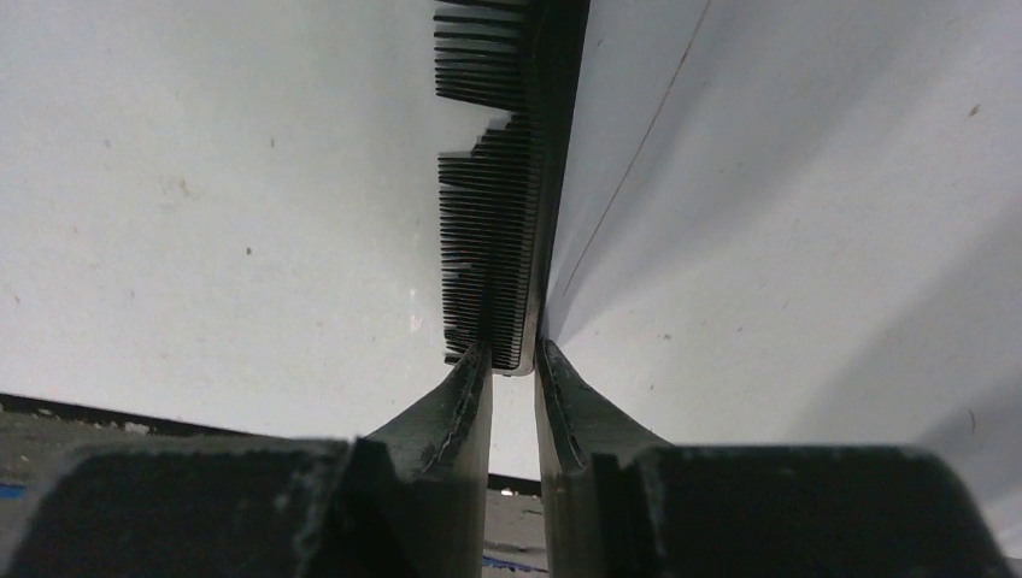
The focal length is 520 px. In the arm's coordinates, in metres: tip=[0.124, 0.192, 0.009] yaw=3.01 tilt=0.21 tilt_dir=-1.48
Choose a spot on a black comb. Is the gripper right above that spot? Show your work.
Black comb: at (509, 41)
Spot straight below the gripper: (513, 350)
Gap right in the picture: about -0.001 m
Gap up in the picture: about 0.084 m
Picture right, in the arm's axes = (cos(yaw), sin(yaw)) = (cos(3.01), sin(3.01)) = (-0.991, 0.131)
Picture up, in the arm's axes = (-sin(yaw), cos(yaw)) = (-0.131, -0.991)
Move = gap right * picture right + gap up * picture up = -0.001 * (-0.991, 0.131) + 0.084 * (-0.131, -0.991) = (-0.010, -0.083) m
Target = tip + move = (0.124, 0.192) + (-0.010, -0.083) = (0.114, 0.109) m
Length of the move = sqrt((-0.010)^2 + (-0.083)^2) = 0.084 m
Lined up (within 0.02 m)? 0.084 >= 0.02, so no
